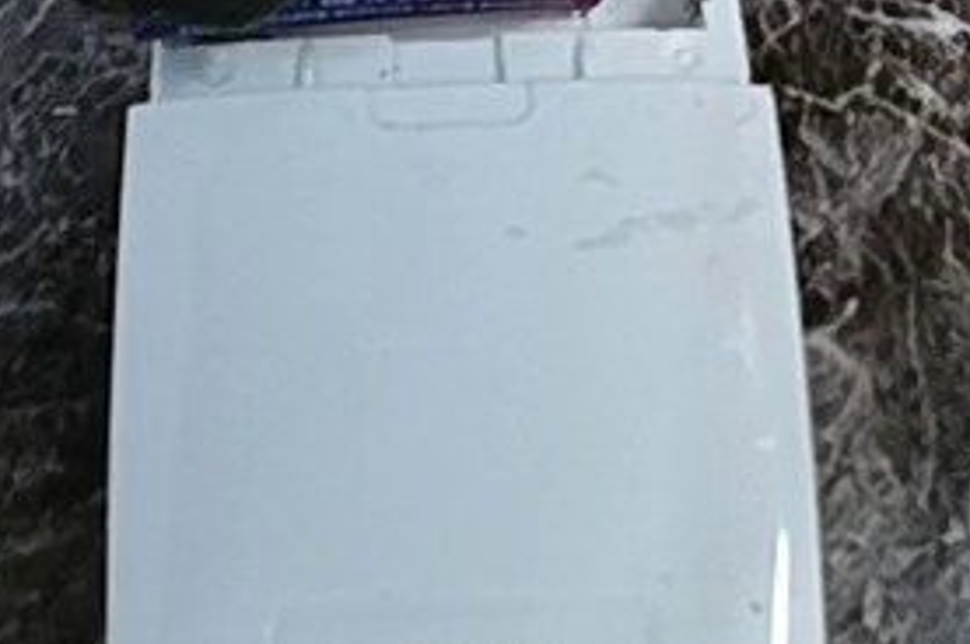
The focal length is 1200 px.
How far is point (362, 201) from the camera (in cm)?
9.3
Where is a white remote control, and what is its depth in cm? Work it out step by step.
Pixel: (467, 631)
Edges: (111, 534), (819, 521)
Span in the image = √((819 - 111)² + (534 - 521)²) = 708 px
Real span ≈ 5.3 cm
Depth = focal length · real span / span in the image = 1200 · 5.3 / 708 = 9.0 cm
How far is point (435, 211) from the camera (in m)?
0.09
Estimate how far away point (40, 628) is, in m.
0.10
